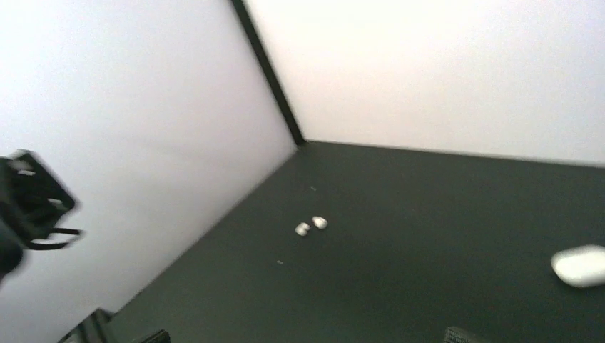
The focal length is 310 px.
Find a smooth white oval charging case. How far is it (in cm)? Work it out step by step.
Location: (578, 262)
Edges: (578, 247), (578, 286)
Size in the image = 286 − 247 = 39 px
Real size ≈ 5.0 cm
Distance = focal length × real size ÷ size in the image = 310 × 5.0 ÷ 39 = 39.7 cm
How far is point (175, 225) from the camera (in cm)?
80.1
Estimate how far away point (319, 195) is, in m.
0.745
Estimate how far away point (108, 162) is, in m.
0.682
